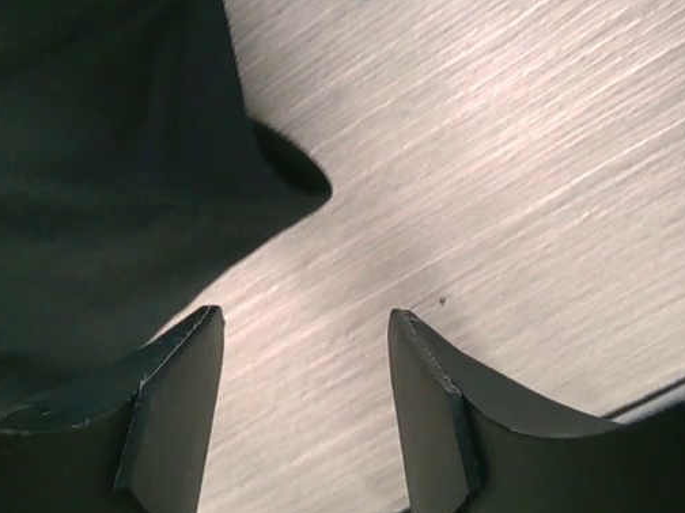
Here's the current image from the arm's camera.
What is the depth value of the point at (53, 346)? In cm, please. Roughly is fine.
20 centimetres.
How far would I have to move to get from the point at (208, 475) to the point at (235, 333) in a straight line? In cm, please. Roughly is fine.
10 centimetres.
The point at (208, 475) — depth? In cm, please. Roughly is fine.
27 centimetres.
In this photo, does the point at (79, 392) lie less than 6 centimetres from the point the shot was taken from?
No.
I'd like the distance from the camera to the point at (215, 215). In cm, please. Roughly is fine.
19 centimetres.
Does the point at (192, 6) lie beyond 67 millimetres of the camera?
Yes.
